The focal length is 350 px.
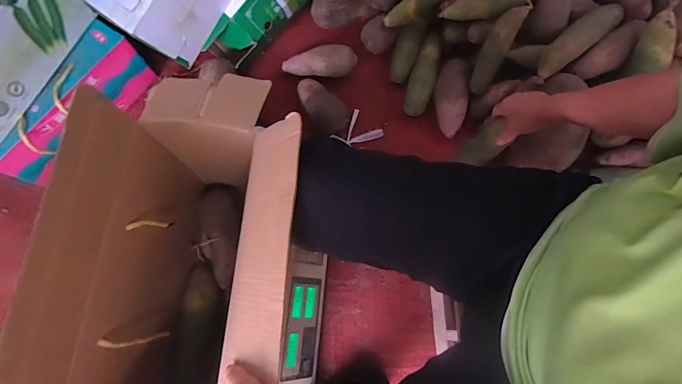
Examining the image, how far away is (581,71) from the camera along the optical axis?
2.211 ft

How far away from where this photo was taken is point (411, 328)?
696 millimetres

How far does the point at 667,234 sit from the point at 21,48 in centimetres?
88.5

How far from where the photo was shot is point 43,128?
648 millimetres

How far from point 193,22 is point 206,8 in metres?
0.04

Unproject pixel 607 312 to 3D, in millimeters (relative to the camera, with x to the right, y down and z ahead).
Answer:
(177, 81, 230)

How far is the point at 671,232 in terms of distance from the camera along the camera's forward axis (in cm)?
20.9

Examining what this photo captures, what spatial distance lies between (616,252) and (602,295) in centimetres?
3.1

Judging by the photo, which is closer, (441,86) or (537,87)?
(537,87)

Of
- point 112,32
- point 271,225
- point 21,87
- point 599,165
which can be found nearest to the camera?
point 271,225

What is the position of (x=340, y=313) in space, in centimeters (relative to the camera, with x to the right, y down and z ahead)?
(-0.2, 24.6, 69.9)

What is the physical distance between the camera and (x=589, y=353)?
234 millimetres

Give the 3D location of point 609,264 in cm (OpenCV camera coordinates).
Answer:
(18.6, 5.0, 23.9)

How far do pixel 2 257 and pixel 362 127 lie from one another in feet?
2.66

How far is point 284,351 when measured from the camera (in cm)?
61.8

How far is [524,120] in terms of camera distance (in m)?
0.54

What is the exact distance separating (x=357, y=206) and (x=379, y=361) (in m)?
0.45

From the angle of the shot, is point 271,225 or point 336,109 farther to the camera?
point 336,109

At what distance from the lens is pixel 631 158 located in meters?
0.72

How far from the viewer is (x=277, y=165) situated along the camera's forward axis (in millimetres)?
334

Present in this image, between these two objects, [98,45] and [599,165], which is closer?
[98,45]

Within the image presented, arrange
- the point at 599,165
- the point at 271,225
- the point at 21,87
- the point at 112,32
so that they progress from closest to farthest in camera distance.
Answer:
the point at 271,225 → the point at 21,87 → the point at 112,32 → the point at 599,165

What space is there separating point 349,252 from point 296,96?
52.4 cm
